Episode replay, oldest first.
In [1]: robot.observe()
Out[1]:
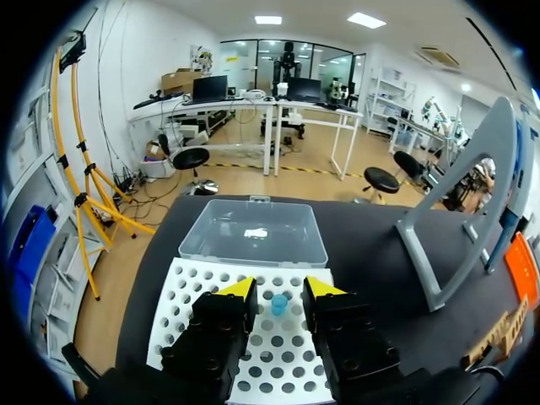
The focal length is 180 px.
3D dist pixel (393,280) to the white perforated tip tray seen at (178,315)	243mm
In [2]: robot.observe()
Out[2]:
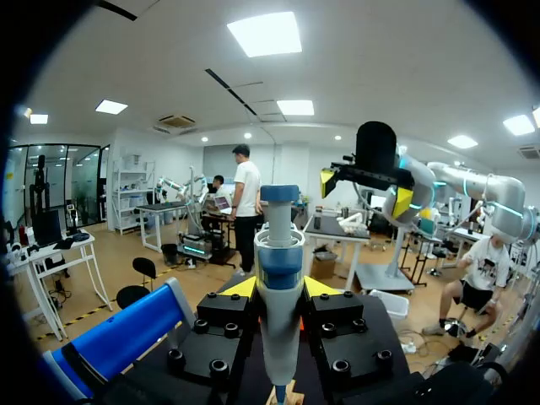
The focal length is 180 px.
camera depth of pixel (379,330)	436mm
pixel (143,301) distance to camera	180mm
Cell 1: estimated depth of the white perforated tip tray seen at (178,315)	93mm
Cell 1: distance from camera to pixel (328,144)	2624mm
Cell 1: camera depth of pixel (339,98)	1439mm
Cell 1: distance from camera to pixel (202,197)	286mm
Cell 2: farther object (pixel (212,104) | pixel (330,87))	Pixel (212,104)
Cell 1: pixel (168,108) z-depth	1207mm
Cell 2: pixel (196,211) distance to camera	2765mm
